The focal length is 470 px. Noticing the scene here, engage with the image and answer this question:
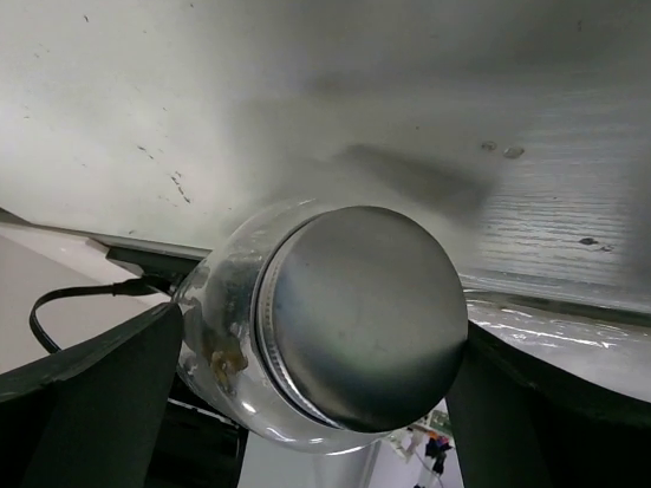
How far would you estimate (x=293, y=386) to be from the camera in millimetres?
94

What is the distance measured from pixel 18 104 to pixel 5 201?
21.6 cm

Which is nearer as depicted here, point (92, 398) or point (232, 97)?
point (92, 398)

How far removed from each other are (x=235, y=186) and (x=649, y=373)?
6.86 inches

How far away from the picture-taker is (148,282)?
33.3cm

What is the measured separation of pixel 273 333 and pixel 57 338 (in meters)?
0.508

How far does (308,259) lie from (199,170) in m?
0.080

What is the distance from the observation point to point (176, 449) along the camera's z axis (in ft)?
0.758

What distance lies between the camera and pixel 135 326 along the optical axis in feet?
0.390

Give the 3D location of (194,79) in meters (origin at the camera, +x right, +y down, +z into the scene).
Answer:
(-0.031, -0.039, 0.112)

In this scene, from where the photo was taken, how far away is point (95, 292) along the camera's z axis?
33.8cm

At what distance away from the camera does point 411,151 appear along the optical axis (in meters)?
0.108

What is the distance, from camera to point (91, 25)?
0.349 feet

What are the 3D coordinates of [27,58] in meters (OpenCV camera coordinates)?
(-0.084, -0.052, 0.132)

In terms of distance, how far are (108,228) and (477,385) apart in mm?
267

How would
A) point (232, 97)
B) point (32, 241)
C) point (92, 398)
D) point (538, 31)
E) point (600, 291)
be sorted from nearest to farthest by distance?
point (538, 31) < point (92, 398) < point (232, 97) < point (600, 291) < point (32, 241)

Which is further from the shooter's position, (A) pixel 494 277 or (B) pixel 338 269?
(A) pixel 494 277

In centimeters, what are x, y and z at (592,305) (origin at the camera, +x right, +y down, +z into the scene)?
(8.8, 2.0, 15.1)

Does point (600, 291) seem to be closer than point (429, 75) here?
No

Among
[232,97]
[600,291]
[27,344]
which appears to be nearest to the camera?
[232,97]

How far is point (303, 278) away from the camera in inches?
3.86

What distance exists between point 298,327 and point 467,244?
6.9 cm

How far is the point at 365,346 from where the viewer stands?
3.91 inches
